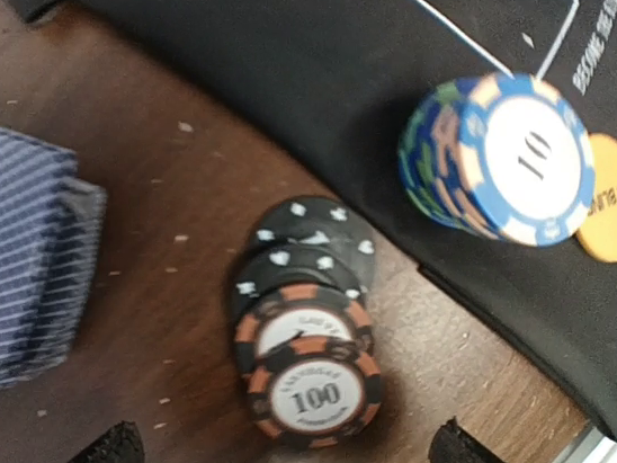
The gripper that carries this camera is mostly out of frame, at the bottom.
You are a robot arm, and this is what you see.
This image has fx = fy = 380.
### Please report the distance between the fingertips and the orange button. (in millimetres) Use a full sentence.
The orange button sits 139 mm from the gripper's fingertips.

